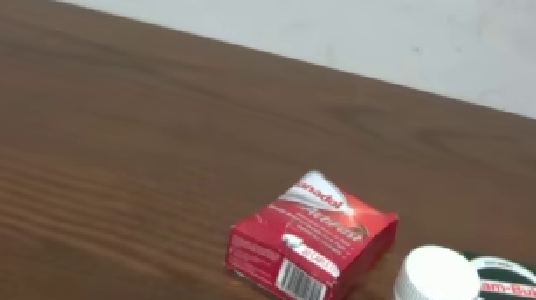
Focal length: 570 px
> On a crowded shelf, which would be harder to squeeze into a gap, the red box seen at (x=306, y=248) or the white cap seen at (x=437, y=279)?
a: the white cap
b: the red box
b
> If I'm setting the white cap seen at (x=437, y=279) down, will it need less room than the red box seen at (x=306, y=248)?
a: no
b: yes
b
